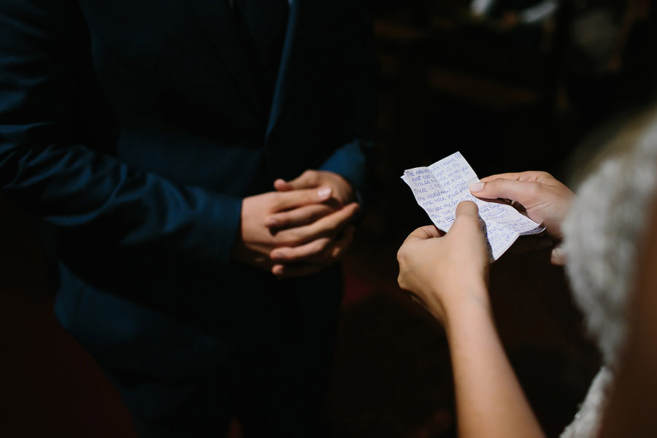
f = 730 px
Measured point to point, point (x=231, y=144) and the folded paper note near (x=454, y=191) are 30 cm apart.
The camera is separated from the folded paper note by 67 cm.
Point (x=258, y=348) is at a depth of 96 cm.
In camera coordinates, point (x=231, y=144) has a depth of 85 cm.
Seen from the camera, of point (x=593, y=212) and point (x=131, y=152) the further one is point (x=131, y=152).
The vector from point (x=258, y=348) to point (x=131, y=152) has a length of 31 cm.
